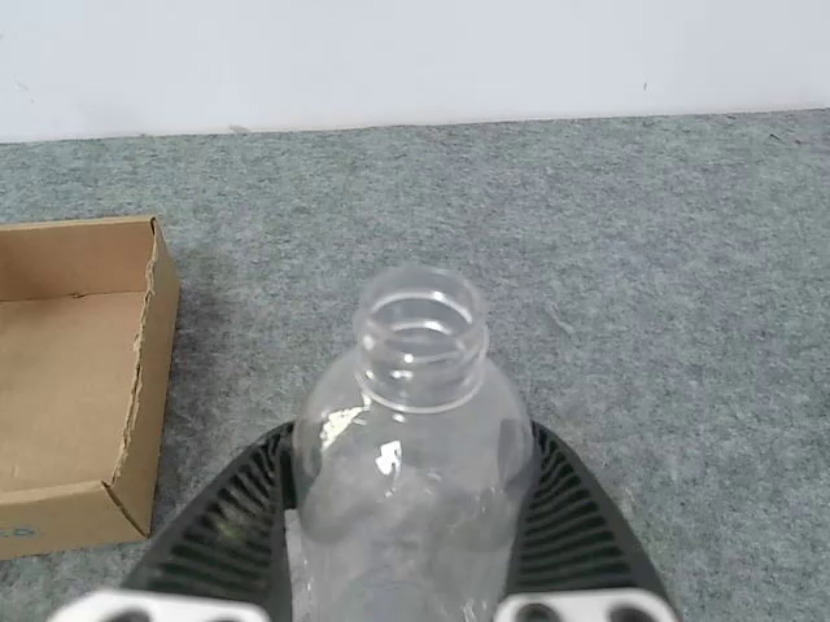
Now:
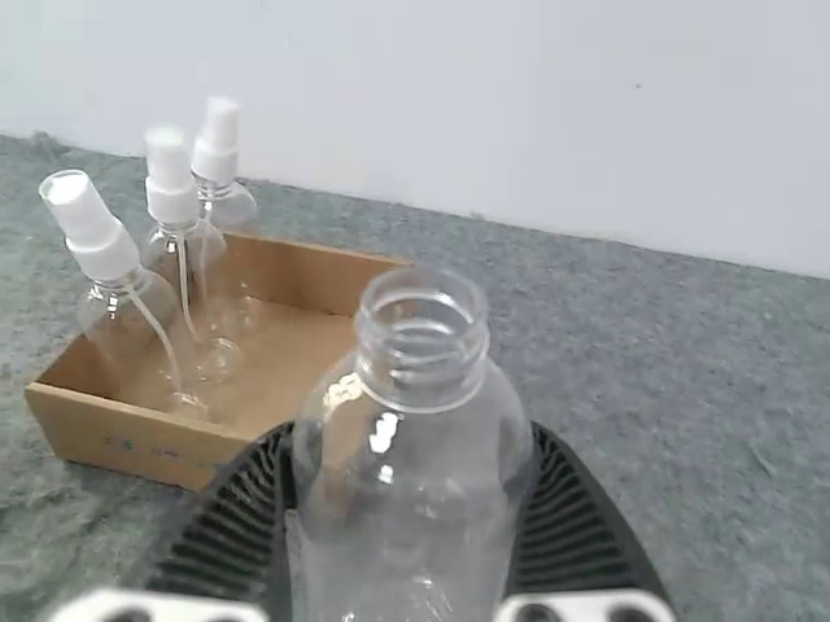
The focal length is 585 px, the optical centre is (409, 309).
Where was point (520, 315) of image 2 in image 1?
[305, 236]
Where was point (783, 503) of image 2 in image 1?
[585, 359]
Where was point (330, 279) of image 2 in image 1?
[63, 258]
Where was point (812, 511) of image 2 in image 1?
[611, 359]
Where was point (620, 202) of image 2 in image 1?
[386, 80]
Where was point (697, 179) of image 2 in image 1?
[454, 38]
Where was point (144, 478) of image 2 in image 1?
out of view
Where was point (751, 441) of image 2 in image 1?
[548, 306]
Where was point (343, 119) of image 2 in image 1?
[30, 46]
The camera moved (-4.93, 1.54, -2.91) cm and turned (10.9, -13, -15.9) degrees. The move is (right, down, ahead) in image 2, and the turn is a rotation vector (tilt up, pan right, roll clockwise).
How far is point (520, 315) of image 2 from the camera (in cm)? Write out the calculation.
Same point in image 1: (305, 236)
Lens distortion: small
Without the rotation = (305, 236) rotated by (-10.9, 13, 15.9) degrees = (446, 340)
Shift in x = 446 − 520 = -74 px
Pixels from centre = 446 − 409 = 37 px
Depth = (focal length × move right − pixels from centre × move ahead) / shift = (585 × (-4.93) − 37 × (-2.91)) / (-74) = (-2884.05 − (-107.67)) / (-74) = -2776.38 / (-74) = 37.5 cm
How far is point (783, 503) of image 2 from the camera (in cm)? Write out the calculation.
Same point in image 1: (585, 359)
Lens distortion: small
Without the rotation = (585, 359) rotated by (-10.9, 13, 15.9) degrees = (713, 559)
Shift in x = 713 − 783 = -70 px
Pixels from centre = 713 − 409 = 304 px
Depth = (focal length × move right − pixels from centre × move ahead) / shift = (585 × (-4.93) − 304 × (-2.91)) / (-70) = (-2884.05 − (-884.64)) / (-70) = -1999.41 / (-70) = 28.6 cm
